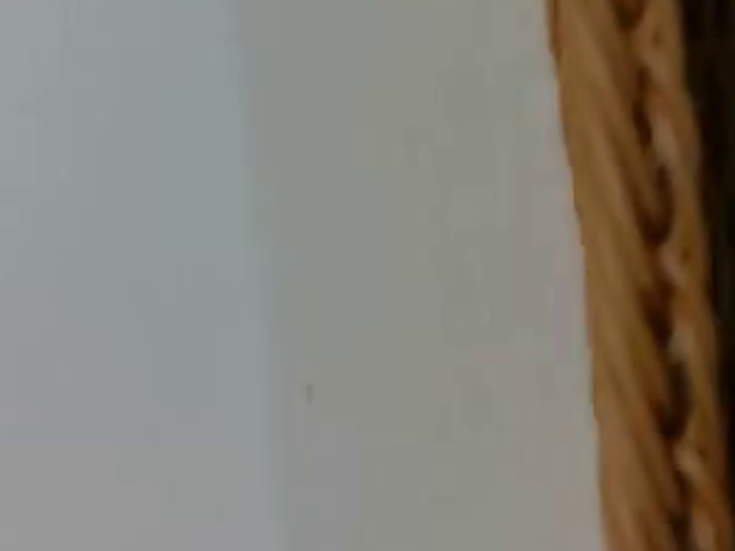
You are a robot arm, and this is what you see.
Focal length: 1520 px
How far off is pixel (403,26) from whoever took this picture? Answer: The camera is 10.9 inches from pixel (403,26).
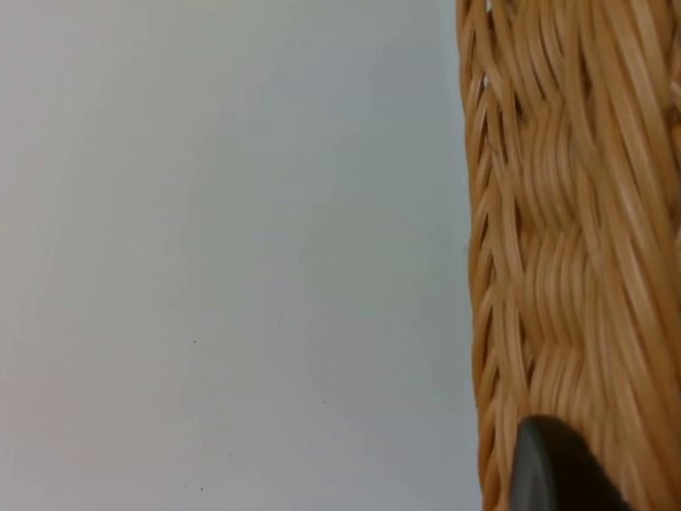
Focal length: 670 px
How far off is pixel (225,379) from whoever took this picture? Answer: The camera is 11.1 inches from pixel (225,379).
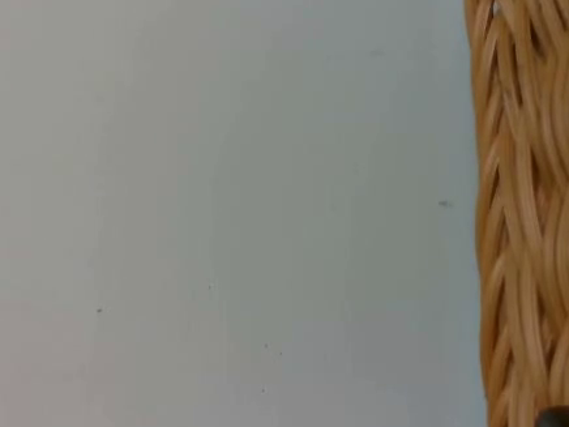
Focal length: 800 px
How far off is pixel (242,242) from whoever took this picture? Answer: The camera is 11.6 inches from pixel (242,242).
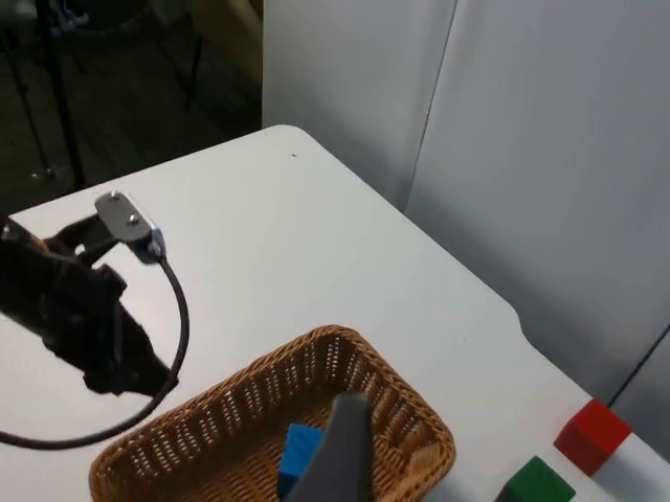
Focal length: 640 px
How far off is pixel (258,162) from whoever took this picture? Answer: The camera is 38.0 inches from pixel (258,162).
